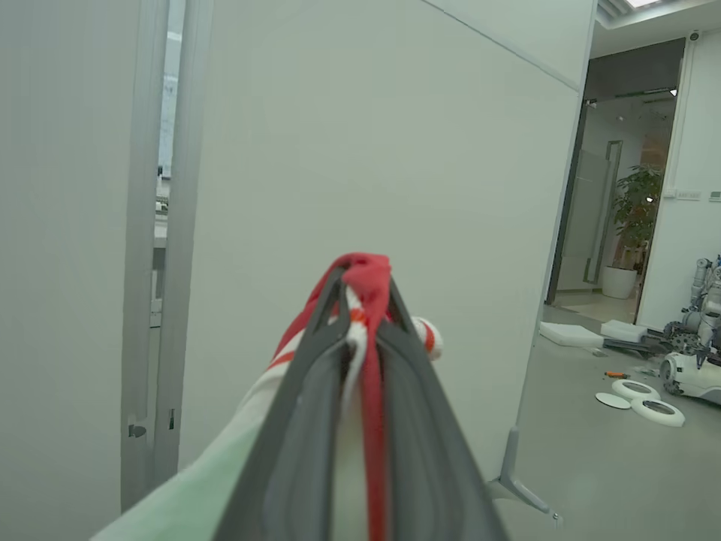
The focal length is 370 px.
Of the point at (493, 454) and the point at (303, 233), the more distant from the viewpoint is the point at (493, 454).
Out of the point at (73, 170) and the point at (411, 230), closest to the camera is the point at (73, 170).
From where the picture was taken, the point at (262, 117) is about 0.543 m away.
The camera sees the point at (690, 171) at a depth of 3.527 m.
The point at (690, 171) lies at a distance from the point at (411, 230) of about 4.256 m.
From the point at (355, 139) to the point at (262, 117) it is 0.170 m.
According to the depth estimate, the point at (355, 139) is 0.639 m from the camera.
